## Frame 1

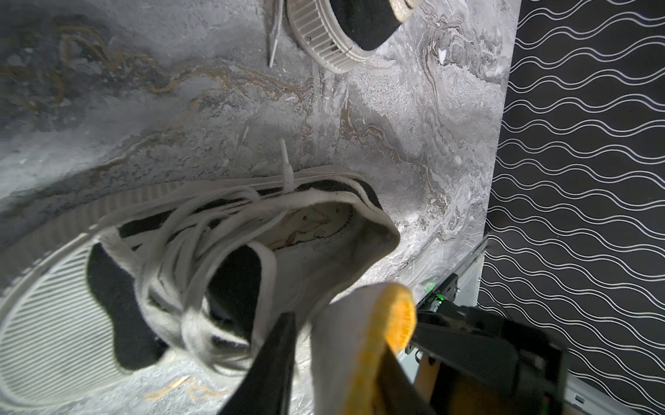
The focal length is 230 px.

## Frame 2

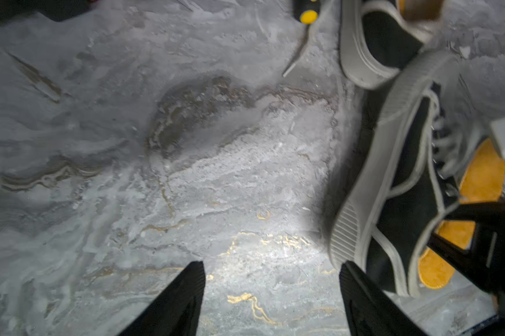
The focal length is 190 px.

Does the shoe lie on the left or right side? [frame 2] right
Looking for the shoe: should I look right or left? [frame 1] left
